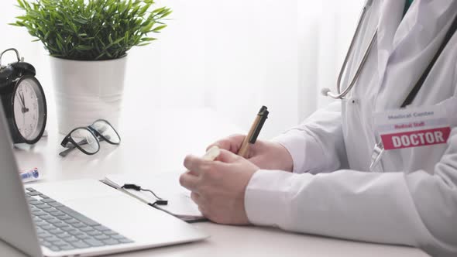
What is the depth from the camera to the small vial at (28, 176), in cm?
154.4
